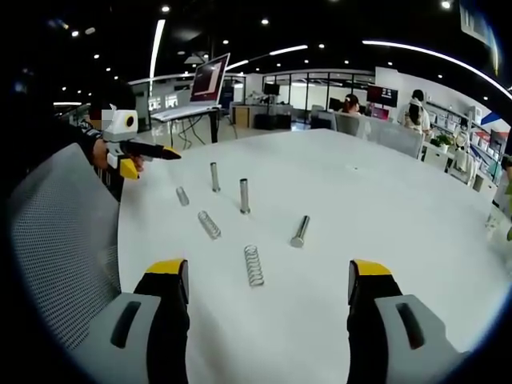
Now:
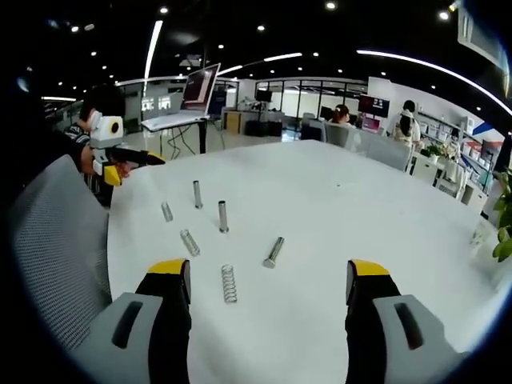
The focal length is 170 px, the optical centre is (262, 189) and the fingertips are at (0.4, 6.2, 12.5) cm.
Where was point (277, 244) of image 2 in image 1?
[304, 223]
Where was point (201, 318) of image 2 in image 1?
[219, 305]
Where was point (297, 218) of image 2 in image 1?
[319, 198]
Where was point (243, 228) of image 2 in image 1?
[265, 208]
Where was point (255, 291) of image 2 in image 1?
[283, 272]
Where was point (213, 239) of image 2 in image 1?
[234, 221]
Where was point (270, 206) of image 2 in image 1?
[290, 187]
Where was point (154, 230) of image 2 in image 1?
[169, 215]
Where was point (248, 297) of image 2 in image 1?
[274, 279]
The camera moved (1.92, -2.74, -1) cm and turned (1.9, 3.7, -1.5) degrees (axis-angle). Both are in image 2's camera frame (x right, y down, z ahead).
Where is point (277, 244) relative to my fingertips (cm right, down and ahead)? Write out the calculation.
Match in image 1: (304, 223)
Lens distortion: too large to triangulate
Depth by eye ≈ 26.3 cm
Right of the camera ≈ 2.4 cm
Down from the camera ≈ 8.9 cm
Offset = (right, down, depth) − fingertips = (2.4, 8.9, 26.3) − (0.4, 6.2, 12.5) = (2.0, 2.7, 13.8) cm
Between the fingers? no
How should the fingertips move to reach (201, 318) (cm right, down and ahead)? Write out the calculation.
Match in image 1: (219, 305)
Lens distortion: too large to triangulate
Depth by eye ≈ 14.5 cm
Right of the camera ≈ -7.1 cm
Down from the camera ≈ 14.9 cm
Offset = (right, down, depth) − fingertips = (-7.1, 14.9, 14.5) − (0.4, 6.2, 12.5) = (-7.5, 8.7, 2.0) cm
Between the fingers? no
